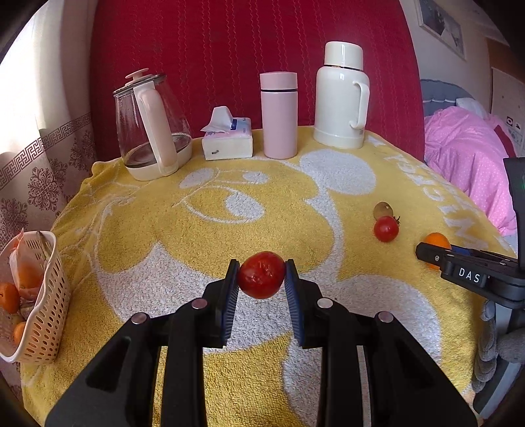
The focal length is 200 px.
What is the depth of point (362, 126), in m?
0.344
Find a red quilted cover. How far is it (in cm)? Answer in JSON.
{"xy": [212, 49], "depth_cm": 58.7}
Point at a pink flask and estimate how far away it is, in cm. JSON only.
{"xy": [278, 85], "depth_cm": 27.7}
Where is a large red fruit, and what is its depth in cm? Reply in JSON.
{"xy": [261, 275], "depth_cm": 10.6}
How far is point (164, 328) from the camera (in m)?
0.066
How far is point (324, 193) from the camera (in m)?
0.268
